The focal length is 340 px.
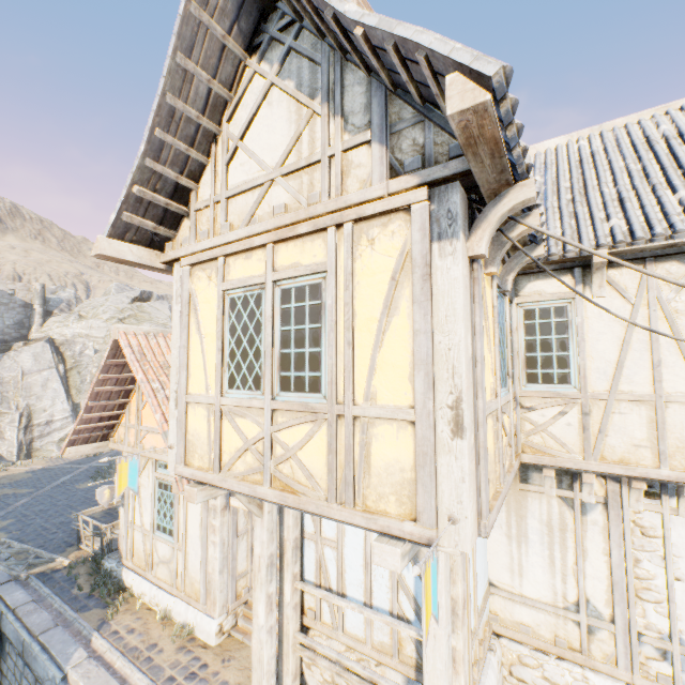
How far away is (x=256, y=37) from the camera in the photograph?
13.9 feet

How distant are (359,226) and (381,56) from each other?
4.35 feet

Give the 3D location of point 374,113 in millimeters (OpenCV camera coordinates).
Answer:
(299, -2167, 3248)

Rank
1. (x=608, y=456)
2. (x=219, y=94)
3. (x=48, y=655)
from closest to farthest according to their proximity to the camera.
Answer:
(x=219, y=94) → (x=608, y=456) → (x=48, y=655)

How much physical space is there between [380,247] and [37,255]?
97247 mm

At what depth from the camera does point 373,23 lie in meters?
2.44

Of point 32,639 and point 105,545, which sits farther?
point 105,545

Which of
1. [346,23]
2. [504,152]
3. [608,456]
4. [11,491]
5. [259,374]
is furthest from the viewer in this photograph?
[11,491]

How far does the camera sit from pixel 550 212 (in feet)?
17.9

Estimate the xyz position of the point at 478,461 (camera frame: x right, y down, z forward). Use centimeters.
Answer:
(117, 102, 294)

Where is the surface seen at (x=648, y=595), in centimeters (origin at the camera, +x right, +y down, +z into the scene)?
(428, 354, 479)

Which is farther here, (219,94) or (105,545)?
(105,545)

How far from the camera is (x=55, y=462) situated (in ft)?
65.5

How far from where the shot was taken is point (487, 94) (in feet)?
6.28

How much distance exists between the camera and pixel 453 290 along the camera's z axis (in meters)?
2.84

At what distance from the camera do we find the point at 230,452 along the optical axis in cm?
416

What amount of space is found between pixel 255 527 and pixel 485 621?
13.3 ft

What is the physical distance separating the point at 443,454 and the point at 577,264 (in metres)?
3.90

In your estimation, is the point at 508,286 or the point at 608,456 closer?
the point at 508,286

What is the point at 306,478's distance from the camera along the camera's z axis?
3.49m

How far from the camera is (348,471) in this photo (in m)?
3.21

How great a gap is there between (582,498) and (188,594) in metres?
7.96

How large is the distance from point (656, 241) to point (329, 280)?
4.13 meters
